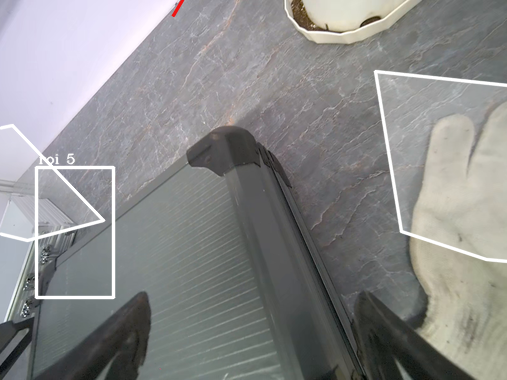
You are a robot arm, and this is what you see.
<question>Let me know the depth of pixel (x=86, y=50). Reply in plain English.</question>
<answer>The camera is separated from pixel (x=86, y=50) by 0.445 m.</answer>
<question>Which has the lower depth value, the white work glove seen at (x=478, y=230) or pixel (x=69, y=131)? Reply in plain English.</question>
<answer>Weighing the white work glove seen at (x=478, y=230) against pixel (x=69, y=131) for camera distance, the nearer is the white work glove seen at (x=478, y=230).</answer>
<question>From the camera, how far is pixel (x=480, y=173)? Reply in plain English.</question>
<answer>The image puts pixel (x=480, y=173) at a depth of 0.162 m.</answer>
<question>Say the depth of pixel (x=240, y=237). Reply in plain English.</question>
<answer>Pixel (x=240, y=237) lies at roughly 0.137 m from the camera.</answer>
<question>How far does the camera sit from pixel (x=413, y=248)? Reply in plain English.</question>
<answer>In camera coordinates, pixel (x=413, y=248) has a depth of 0.177 m.</answer>
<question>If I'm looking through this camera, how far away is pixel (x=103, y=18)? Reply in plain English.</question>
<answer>From where the picture was taken, pixel (x=103, y=18) is about 0.408 m away.</answer>
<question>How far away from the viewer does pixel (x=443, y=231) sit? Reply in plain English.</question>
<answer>The z-distance from the camera to pixel (x=443, y=231) is 0.168 m.</answer>
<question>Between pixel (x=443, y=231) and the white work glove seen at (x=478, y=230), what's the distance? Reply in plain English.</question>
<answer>The actual distance between pixel (x=443, y=231) and the white work glove seen at (x=478, y=230) is close to 0.019 m.</answer>
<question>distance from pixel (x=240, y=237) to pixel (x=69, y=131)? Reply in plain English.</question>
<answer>A straight line from pixel (x=240, y=237) to pixel (x=69, y=131) would be 0.633 m long.</answer>
